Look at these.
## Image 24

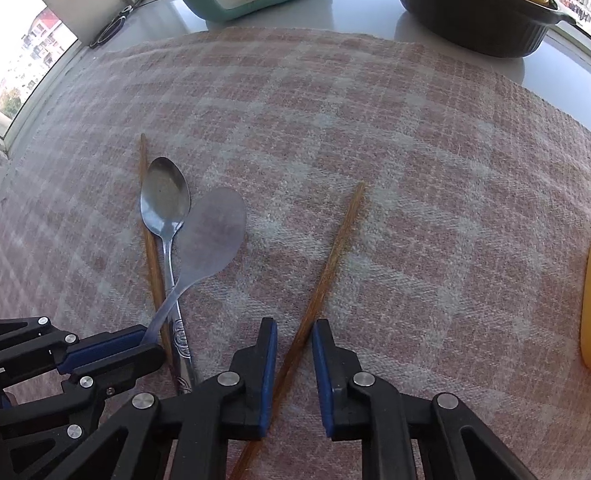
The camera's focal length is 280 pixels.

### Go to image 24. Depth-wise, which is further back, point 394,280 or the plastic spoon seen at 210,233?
The plastic spoon seen at 210,233.

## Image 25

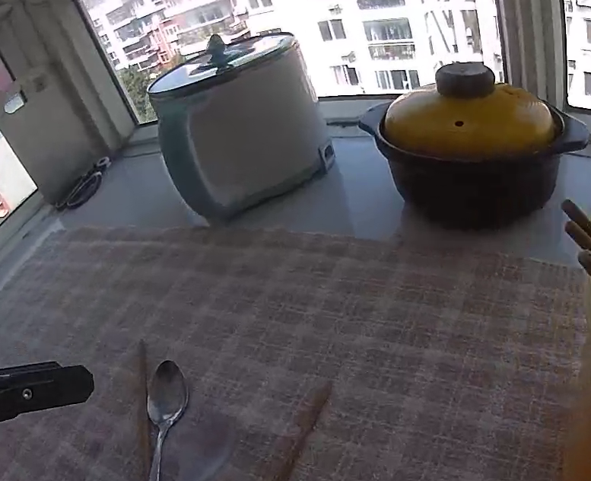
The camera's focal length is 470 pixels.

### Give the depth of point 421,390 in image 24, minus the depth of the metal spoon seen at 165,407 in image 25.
-20.5 centimeters.

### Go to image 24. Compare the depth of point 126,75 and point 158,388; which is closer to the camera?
Point 158,388.

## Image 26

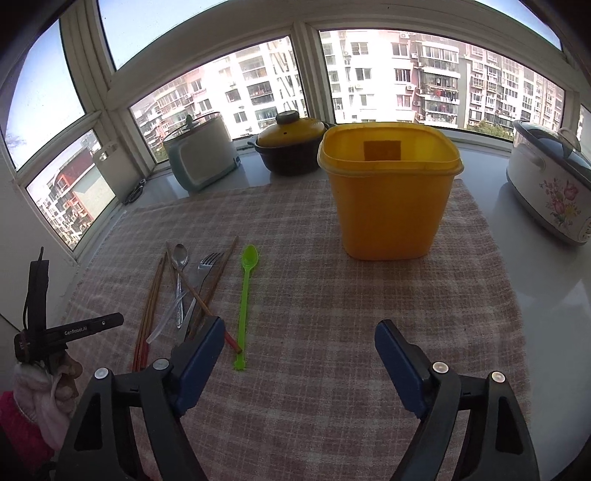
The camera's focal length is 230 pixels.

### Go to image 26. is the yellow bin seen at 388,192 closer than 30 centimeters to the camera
Yes.

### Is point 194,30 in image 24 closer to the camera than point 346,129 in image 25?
Yes.

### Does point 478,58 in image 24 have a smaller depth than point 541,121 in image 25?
Yes.

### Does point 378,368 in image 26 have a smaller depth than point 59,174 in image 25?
Yes.

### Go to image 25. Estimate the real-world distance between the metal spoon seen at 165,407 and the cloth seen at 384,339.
16.4 centimeters.

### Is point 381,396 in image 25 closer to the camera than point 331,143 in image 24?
No.

